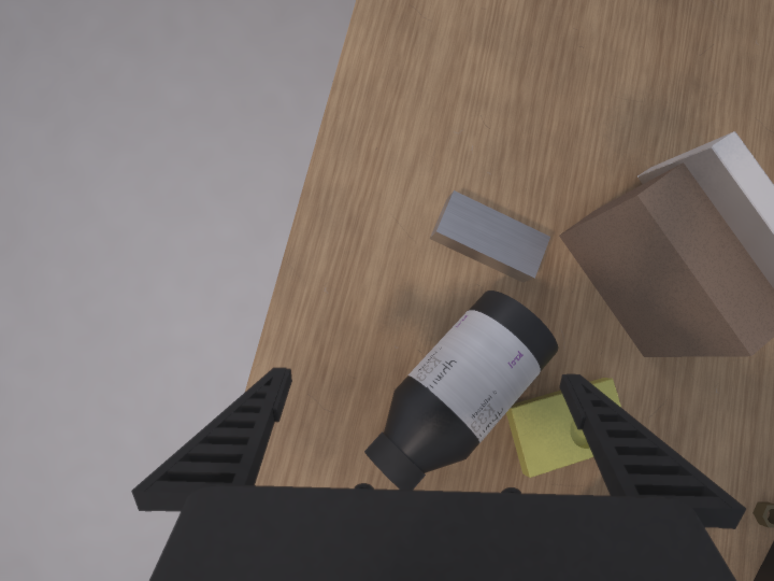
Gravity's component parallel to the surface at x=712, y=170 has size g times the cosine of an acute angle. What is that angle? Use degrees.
27°
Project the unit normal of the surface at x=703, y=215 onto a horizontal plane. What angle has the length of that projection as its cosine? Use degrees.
90°
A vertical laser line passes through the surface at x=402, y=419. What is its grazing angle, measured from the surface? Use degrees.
35°
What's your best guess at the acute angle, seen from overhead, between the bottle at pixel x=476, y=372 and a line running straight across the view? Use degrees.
46°
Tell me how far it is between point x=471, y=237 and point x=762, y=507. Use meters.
0.24 m
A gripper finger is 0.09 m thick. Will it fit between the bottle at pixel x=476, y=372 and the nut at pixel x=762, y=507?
Yes
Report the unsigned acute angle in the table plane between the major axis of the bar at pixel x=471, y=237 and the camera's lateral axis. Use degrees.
24°
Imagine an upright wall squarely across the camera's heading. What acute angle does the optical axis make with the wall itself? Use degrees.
12°
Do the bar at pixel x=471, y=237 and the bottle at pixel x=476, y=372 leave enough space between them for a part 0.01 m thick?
Yes
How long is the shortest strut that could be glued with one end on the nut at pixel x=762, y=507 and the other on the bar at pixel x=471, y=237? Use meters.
0.20 m
